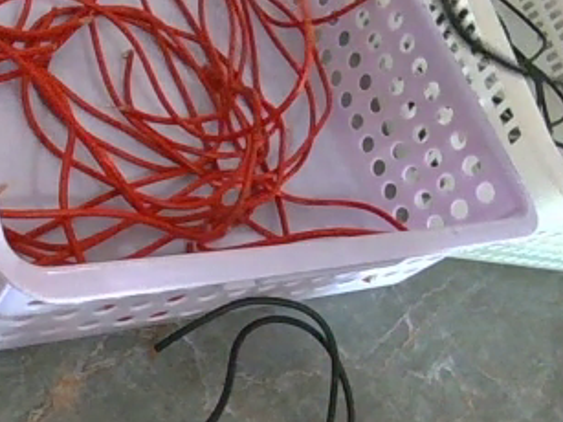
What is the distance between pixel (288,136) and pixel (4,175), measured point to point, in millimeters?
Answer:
About 163 mm.
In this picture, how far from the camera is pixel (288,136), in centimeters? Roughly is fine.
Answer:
About 40 cm.
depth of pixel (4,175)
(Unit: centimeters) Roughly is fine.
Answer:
About 28 cm.
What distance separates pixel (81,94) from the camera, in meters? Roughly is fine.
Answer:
About 0.33 m.
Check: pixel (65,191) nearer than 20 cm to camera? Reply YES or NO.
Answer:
NO.
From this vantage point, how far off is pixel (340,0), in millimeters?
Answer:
About 419 mm.
